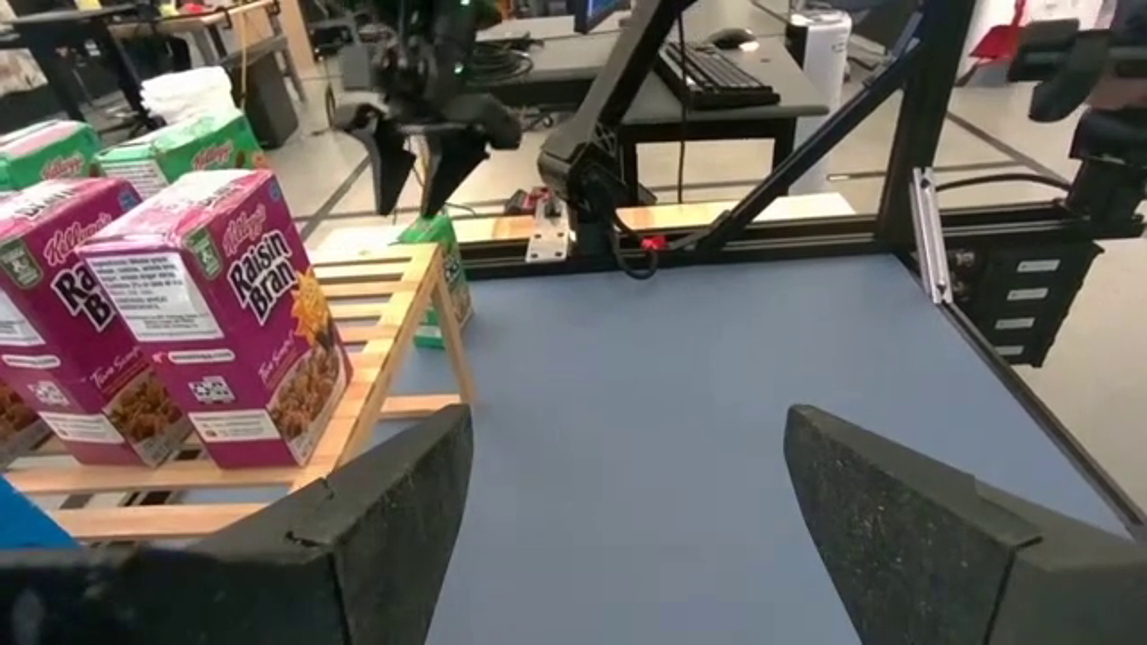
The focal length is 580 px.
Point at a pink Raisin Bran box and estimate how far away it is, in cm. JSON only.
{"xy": [201, 266], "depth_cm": 21.1}
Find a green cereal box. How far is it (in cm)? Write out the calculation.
Location: (208, 142)
Edges: (104, 174), (253, 135)
Size in the image = √((253 − 104)² + (174 − 135)²) = 154 px
Real size ≈ 8.4 cm
Depth = focal length × real size / size in the image = 580 × 8.4 / 154 = 31.6 cm
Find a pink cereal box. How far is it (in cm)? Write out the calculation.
Location: (74, 361)
Edges: (44, 183), (109, 462)
Size in the image = √((109 − 44)² + (462 − 183)²) = 286 px
Real size ≈ 12.8 cm
Depth = focal length × real size / size in the image = 580 × 12.8 / 286 = 26.0 cm
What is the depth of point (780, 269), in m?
0.691
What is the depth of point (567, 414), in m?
0.527
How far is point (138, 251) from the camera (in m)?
0.204
